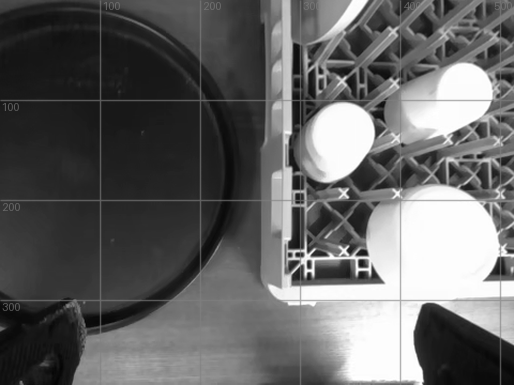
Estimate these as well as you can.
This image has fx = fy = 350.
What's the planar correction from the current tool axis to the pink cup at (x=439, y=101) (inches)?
7.0 to the right; 0.5 up
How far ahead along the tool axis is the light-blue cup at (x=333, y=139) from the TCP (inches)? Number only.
9.2
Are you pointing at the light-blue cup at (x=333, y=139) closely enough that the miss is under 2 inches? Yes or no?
no
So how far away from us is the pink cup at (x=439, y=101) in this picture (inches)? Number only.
12.8
